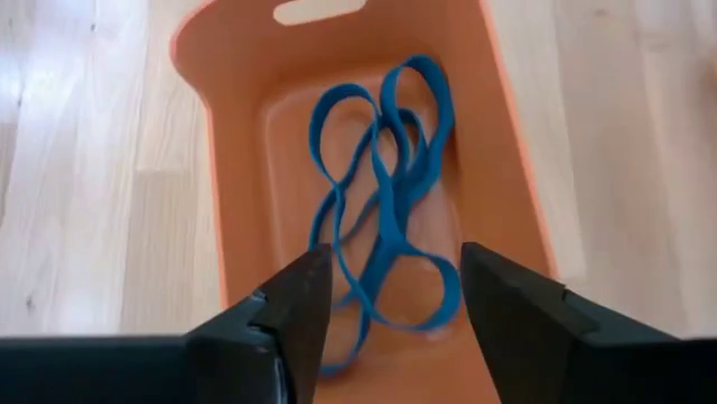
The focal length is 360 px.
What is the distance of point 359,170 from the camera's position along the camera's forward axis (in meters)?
0.223

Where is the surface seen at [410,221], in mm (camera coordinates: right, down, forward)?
(31, 11, 214)

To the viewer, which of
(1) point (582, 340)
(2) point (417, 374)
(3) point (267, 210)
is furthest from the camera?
(3) point (267, 210)

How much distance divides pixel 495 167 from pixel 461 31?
67mm

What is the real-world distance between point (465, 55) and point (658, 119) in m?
0.133

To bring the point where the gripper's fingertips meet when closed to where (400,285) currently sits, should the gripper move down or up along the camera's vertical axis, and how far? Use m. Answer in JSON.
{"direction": "down", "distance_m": 0.029}

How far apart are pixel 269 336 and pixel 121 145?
0.810 ft

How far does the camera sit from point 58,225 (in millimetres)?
241

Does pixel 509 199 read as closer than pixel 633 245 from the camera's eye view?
Yes

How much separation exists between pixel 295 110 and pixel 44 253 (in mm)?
190

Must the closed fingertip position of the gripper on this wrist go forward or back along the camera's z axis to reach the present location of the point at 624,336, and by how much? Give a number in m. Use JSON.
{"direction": "back", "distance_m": 0.053}

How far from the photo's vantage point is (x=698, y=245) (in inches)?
7.89

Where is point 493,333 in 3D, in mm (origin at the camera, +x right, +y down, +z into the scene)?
(32, 31, 85)

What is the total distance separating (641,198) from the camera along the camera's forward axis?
20.7cm

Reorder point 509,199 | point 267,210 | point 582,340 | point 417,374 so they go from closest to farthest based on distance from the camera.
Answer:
point 582,340 → point 509,199 → point 417,374 → point 267,210

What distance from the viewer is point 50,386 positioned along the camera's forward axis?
3.6cm

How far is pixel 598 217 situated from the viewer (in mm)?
208

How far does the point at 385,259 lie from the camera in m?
0.210

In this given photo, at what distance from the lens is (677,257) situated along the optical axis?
20.1 cm

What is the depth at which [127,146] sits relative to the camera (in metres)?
0.247

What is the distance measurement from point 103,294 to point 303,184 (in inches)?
5.70

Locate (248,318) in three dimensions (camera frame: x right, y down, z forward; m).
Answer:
(-0.019, 0.020, 0.064)

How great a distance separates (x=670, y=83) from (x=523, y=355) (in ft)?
0.769

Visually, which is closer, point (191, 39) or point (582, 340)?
point (582, 340)

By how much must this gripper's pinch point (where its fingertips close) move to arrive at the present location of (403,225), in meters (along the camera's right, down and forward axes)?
(0.016, -0.006, 0.102)

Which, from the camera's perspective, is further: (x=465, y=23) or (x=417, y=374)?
(x=417, y=374)

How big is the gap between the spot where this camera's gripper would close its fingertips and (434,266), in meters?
0.106
